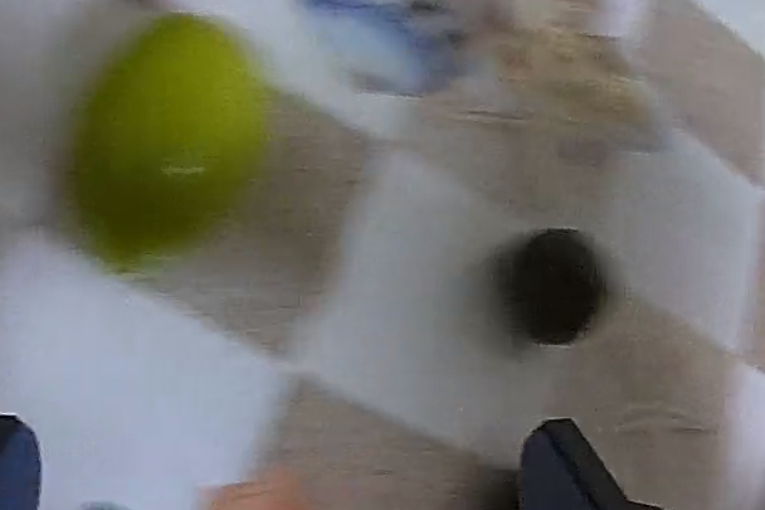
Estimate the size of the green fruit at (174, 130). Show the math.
True size ≈ 4.7 cm
Opposite edges: (80, 225), (249, 56)
Apparent size = sqrt((249 - 80)^2 + (225 - 56)^2) = 239 px
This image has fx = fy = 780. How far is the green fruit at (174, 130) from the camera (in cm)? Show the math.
Depth = focal length * true size / apparent size = 780 * 4.7 / 239 = 15.3 cm
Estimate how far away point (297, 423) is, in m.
0.166
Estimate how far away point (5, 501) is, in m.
0.101
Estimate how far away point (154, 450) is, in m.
0.156
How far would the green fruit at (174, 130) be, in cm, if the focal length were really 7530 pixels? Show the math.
Depth = focal length * true size / apparent size = 7530 * 4.7 / 239 = 148.1 cm
